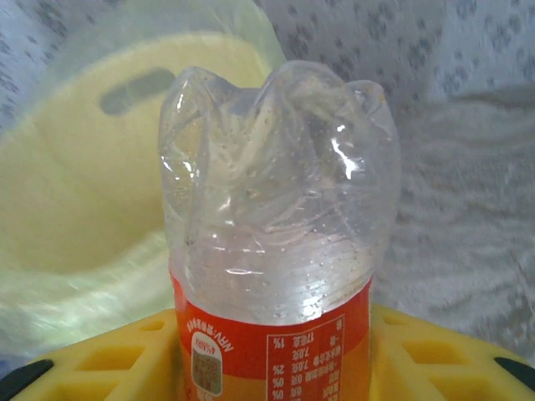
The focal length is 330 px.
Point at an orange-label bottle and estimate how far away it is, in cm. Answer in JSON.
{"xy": [314, 359], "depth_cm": 6.3}
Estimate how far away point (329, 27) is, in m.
0.472
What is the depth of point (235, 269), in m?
0.071
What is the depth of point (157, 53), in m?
0.322
